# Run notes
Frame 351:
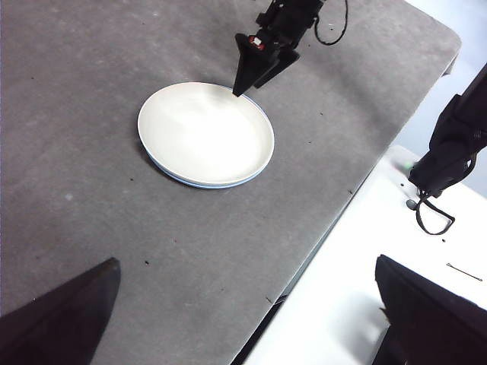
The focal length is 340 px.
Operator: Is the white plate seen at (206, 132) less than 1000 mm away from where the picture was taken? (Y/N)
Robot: Y.
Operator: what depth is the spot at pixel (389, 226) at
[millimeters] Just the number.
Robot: 521
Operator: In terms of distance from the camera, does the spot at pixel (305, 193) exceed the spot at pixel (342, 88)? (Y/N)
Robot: N.
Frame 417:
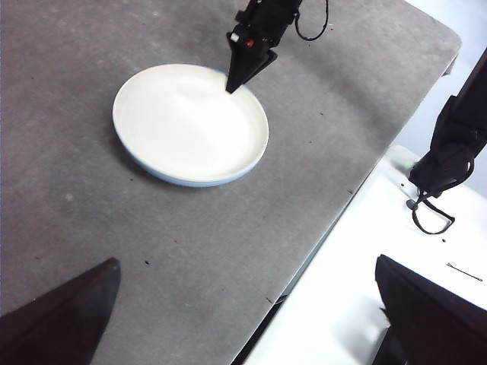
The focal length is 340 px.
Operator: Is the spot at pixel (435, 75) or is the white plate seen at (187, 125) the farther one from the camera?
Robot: spot at pixel (435, 75)
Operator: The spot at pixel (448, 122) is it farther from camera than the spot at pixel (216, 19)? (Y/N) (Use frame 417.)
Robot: N.
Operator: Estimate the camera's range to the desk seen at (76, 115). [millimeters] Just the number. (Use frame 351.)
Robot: 516
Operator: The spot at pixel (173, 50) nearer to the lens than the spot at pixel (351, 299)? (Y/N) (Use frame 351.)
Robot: N.
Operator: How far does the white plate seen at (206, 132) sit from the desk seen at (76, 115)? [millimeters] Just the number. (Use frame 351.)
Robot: 193
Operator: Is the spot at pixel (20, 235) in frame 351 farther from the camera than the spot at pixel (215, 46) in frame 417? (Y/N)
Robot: N.
